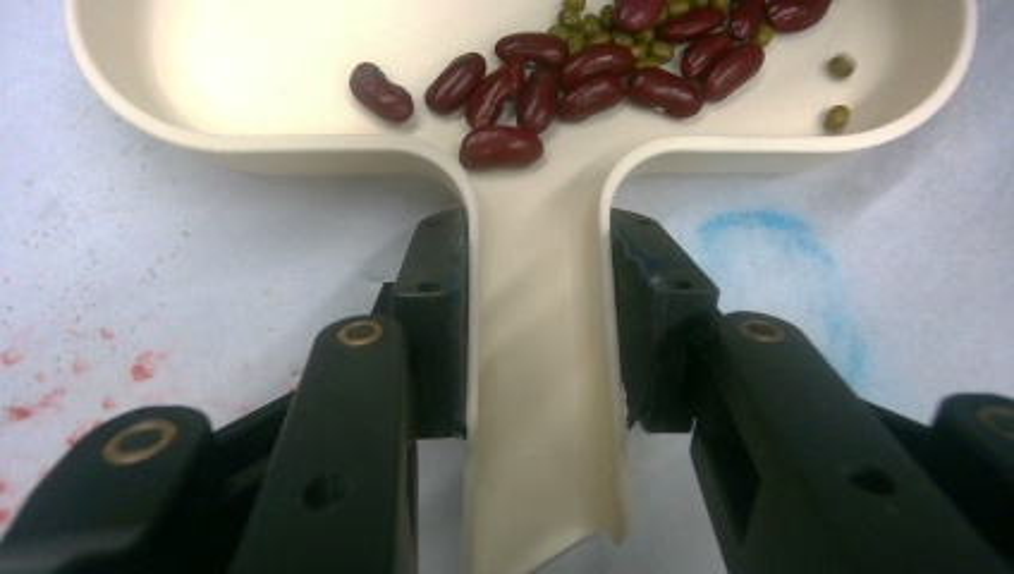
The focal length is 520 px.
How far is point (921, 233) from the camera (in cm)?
11.6
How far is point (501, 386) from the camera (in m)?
0.10
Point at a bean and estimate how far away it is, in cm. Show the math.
Position in the image: (386, 99)
Opposite edges: (354, 73), (408, 116)
Size in pixels = √((408 - 354)² + (116 - 73)²) = 69 px
Actual size ≈ 1.4 cm
Depth = focal length · actual size / size in pixels = 520 · 1.4 / 69 = 10.6 cm
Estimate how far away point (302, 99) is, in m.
0.10
